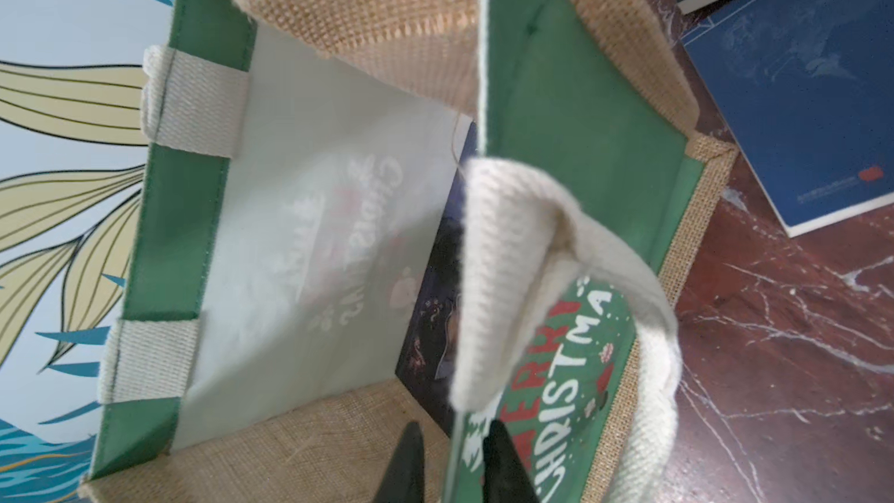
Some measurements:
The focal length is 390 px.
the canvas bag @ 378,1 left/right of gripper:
left
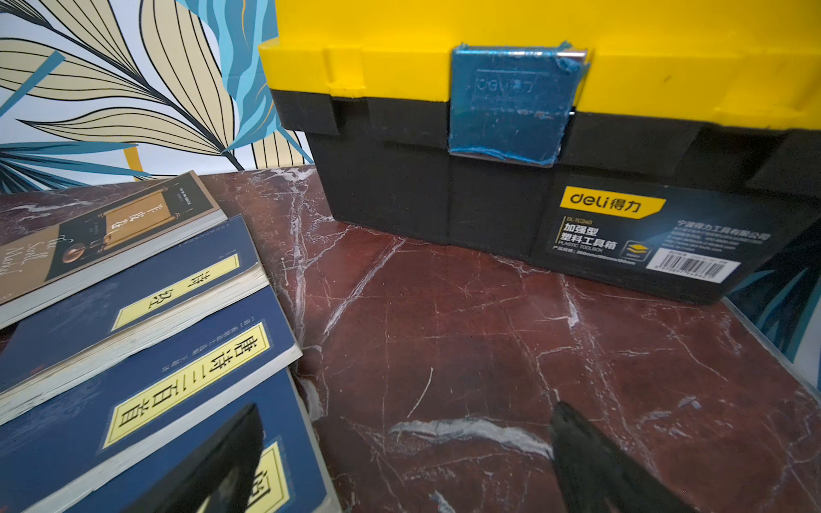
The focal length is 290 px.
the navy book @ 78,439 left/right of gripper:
left
